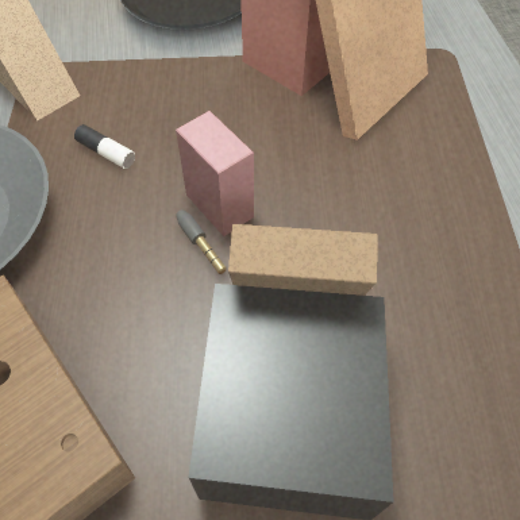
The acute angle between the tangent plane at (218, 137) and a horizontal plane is 0°.
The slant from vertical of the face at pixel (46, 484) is 90°.
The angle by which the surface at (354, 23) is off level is 70°.
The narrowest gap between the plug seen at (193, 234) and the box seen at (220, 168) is 0.9 cm.
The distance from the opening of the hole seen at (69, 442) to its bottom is 0.3 cm.
